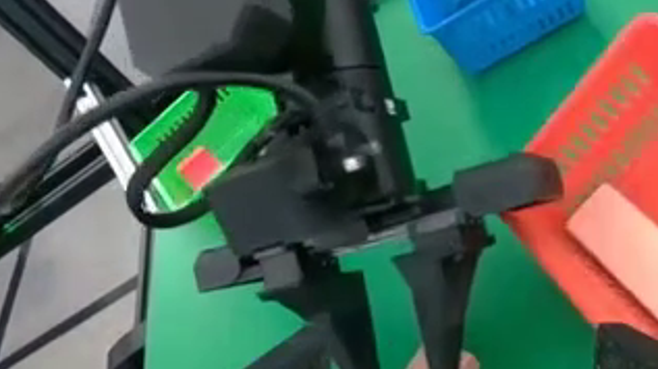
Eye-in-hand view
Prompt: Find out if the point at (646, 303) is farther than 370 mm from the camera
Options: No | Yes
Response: No

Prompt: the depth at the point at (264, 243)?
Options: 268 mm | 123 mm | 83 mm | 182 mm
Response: 268 mm

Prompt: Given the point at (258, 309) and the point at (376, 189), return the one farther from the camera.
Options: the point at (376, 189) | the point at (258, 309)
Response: the point at (258, 309)

